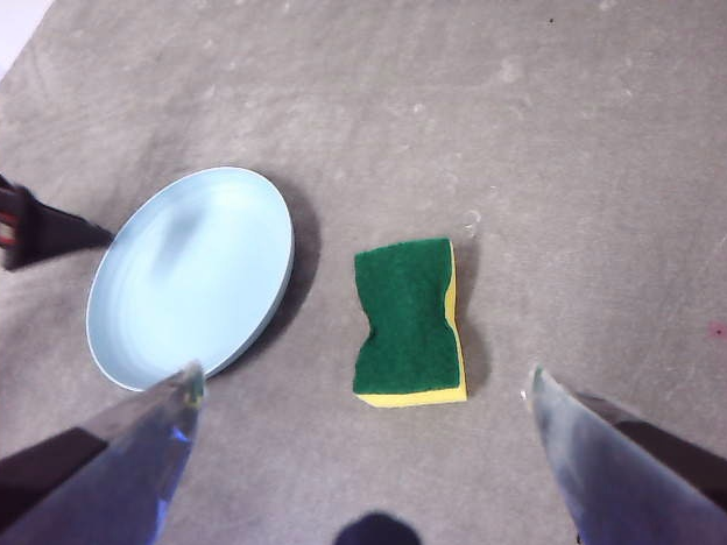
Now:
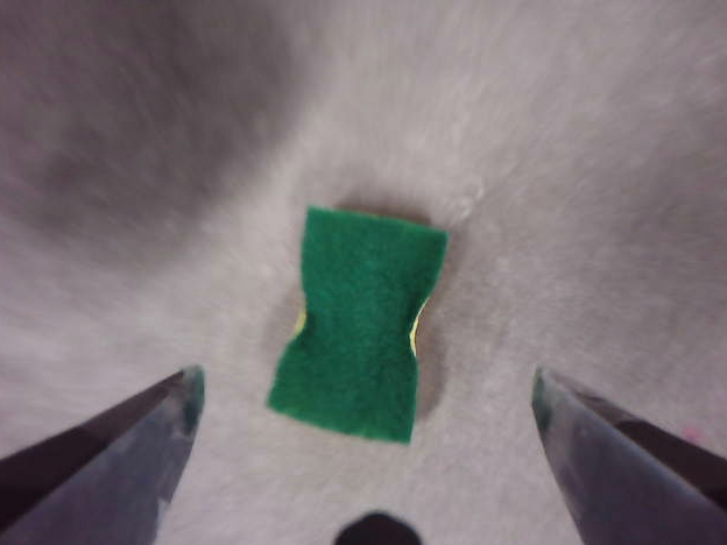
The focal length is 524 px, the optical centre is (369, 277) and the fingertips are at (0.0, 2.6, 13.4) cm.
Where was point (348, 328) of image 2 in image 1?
[395, 318]
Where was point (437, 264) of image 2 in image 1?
[447, 260]
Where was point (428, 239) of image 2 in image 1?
[435, 244]
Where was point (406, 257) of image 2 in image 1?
[423, 261]
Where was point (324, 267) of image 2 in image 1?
[371, 286]
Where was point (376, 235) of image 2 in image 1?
[400, 254]
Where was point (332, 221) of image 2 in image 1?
[370, 256]
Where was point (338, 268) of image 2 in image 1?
[380, 283]
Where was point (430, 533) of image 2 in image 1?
[514, 476]
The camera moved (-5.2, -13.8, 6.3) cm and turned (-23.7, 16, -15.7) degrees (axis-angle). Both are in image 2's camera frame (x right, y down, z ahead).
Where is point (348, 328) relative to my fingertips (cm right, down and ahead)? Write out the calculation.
Same point in image 1: (395, 318)
Lens distortion: small
Corrected for the turn = (395, 318) rotated by (23.7, -16, 15.7) degrees = (262, 78)
Parallax in y = 78 - 328 = -250 px
Pixels from centre = 78 - 277 = -199 px
Depth = (focal length · move down - pixels from centre · move ahead) / parallax = (524 · (-13.8) - (-199) · 6.3) / (-250) = (-7231.2 - (-1253.7)) / (-250) = -5977.5 / (-250) = 23.9 cm
Right of the camera = (x - centre x) · depth / focal length = (348 - 369) · 23.9 / 524 = -1.0 cm
Down from the camera = (y - centre y) · depth / focal length = (328 - 277) · 23.9 / 524 = 2.3 cm
From the fingertips = (right, down, depth) - fingertips = (-1.0, 2.3, 23.9) - (0.0, 2.6, 13.4) = (-1.0, -0.3, 10.5) cm
Between the fingers? no
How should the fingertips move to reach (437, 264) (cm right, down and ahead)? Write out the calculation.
Same point in image 1: (447, 260)
Lens distortion: small
Corrected for the turn = (447, 260) rotated by (23.7, -16, 15.7) degrees = (334, 32)
Parallax in y = 32 - 264 = -232 px
Pixels from centre = 32 - 277 = -245 px
Depth = (focal length · move down - pixels from centre · move ahead) / parallax = (524 · (-13.8) - (-245) · 6.3) / (-232) = (-7231.2 - (-1543.5)) / (-232) = -5687.7 / (-232) = 24.5 cm
Right of the camera = (x - centre x) · depth / focal length = (437 - 369) · 24.5 / 524 = 3.2 cm
Down from the camera = (y - centre y) · depth / focal length = (264 - 277) · 24.5 / 524 = -0.6 cm
From the fingertips = (right, down, depth) - fingertips = (3.2, -0.6, 24.5) - (0.0, 2.6, 13.4) = (3.2, -3.2, 11.1) cm
Between the fingers? no
